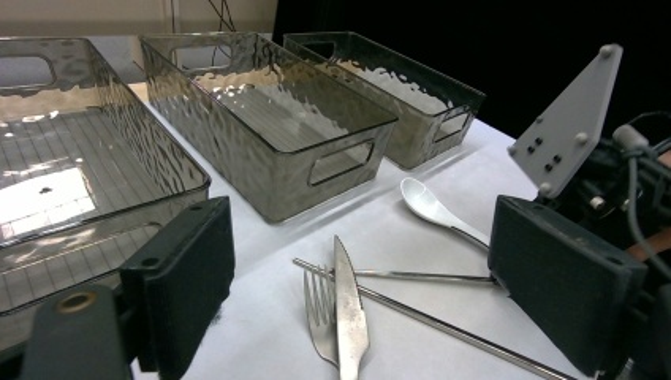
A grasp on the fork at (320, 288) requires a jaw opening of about 1.9 centimeters.
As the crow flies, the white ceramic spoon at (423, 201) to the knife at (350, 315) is 16.1 centimeters.
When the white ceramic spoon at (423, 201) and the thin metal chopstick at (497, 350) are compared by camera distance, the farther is the white ceramic spoon.
